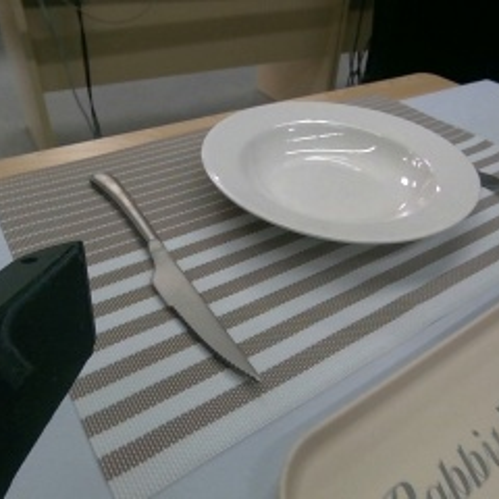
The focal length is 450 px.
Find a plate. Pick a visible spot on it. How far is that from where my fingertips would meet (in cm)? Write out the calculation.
Where the fingertips would meet: at (306, 257), depth ≈ 11.2 cm
Plate: at (337, 171), depth ≈ 39.4 cm
Forward = object depth - fingertip depth = 39.4 - 11.2 = 28.2 cm
Right of the fingertips ≈ 5.3 cm
Down from the fingertips ≈ -7.0 cm
Distance = √(forward² + right² + down²) = √(28.2² + 5.3² + (-7.0)²) = 29.5 cm
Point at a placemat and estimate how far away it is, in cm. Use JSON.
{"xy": [319, 302], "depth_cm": 27.8}
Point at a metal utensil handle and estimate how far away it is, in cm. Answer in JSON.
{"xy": [104, 181], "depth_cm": 35.6}
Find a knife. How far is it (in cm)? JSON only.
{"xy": [173, 285], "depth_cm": 27.7}
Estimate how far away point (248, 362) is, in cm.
23.4
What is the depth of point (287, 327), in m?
0.26
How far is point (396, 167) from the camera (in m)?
0.39
